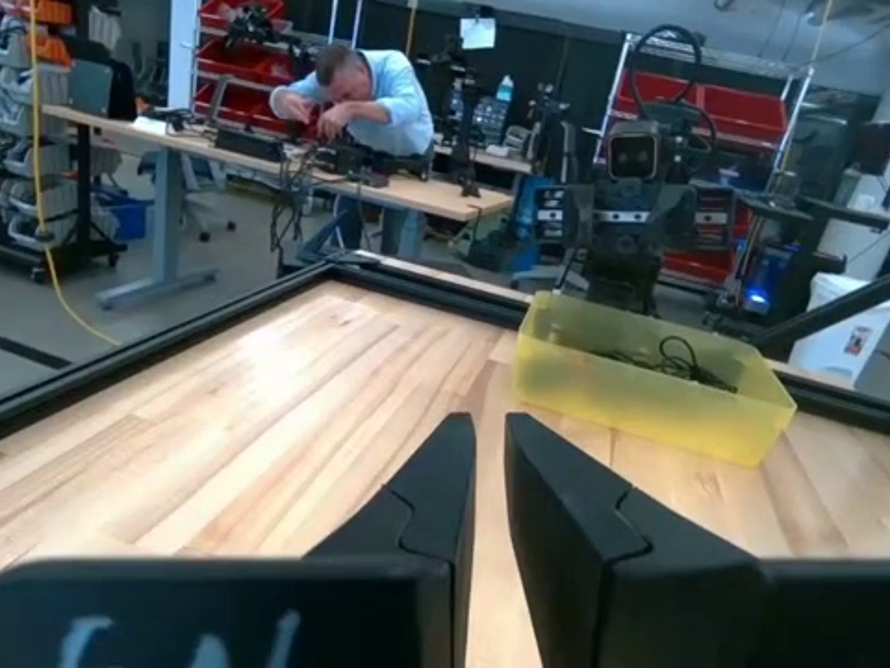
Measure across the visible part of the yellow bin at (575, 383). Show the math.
Actual size ≈ 24.4 cm
Edges: (518, 342), (790, 417)
Size in pixels = √((790 - 518)² + (417 - 342)²) = 282 px
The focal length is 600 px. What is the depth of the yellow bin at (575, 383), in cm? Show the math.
Distance = focal length × actual size / size in pixels = 600 × 24.4 / 282 = 51.9 cm
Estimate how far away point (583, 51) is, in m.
4.43
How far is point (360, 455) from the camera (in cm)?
44.7
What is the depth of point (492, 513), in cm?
41.1
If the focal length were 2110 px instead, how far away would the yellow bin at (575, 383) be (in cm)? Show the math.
Distance = focal length × actual size / size in pixels = 2110 × 24.4 / 282 = 182.6 cm
